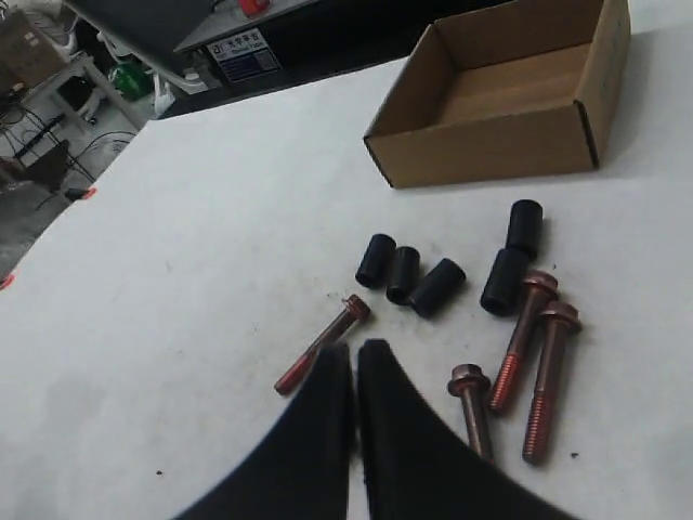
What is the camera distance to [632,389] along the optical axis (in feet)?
0.773

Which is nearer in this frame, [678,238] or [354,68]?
[678,238]

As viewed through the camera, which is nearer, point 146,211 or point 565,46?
point 565,46

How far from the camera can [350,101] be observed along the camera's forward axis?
54.9 centimetres

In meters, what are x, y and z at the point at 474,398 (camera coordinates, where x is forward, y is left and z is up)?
(0.255, -0.058, -0.077)

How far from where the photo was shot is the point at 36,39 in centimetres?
192.3

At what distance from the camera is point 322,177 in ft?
1.551

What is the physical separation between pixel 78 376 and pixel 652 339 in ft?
1.337

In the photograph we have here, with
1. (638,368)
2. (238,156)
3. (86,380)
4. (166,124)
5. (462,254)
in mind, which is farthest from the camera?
(166,124)

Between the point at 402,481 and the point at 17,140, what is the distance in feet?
9.010

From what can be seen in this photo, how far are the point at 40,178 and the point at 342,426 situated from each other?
8.069 feet

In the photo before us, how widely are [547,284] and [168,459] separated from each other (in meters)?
0.246

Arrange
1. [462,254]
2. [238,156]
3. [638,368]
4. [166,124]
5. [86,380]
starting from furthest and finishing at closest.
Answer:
[166,124], [238,156], [86,380], [462,254], [638,368]

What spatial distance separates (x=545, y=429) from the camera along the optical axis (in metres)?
0.234

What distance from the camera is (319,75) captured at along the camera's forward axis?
65.9 cm

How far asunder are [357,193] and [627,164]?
0.194m

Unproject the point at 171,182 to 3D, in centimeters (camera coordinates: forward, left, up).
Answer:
(61.2, 20.7, 6.2)

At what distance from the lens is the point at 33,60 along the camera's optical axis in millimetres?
1919

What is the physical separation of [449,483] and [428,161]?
1.042 feet

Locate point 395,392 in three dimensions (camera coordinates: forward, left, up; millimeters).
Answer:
(99, -8, -29)

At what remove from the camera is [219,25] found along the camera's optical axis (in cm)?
80.0

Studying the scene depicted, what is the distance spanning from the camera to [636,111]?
0.353m

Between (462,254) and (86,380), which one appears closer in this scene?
(462,254)
